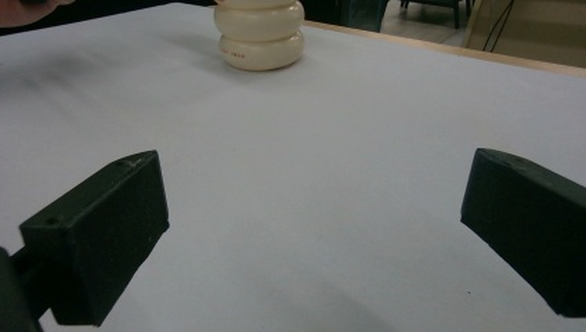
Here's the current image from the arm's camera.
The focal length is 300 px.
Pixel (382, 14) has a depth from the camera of 208.2 cm.
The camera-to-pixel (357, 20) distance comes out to 175.5 cm.
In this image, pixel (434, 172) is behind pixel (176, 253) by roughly 4.4 cm.
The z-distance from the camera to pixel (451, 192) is 18.6 cm.
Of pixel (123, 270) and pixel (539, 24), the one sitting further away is pixel (539, 24).
